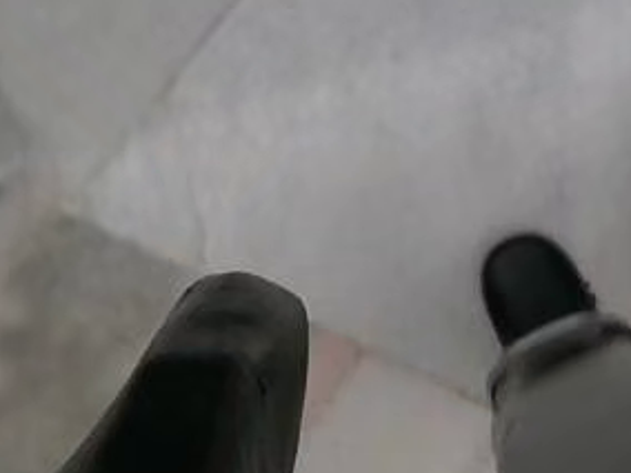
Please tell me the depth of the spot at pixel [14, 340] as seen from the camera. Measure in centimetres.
71.0 centimetres.
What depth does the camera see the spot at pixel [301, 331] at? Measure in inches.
4.0 inches.
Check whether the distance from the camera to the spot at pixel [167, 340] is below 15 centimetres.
Yes.
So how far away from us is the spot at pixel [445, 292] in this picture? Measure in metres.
0.639 metres.
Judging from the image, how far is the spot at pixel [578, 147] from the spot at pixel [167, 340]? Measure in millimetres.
567 millimetres.
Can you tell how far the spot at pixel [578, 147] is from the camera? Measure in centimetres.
61.0 centimetres.
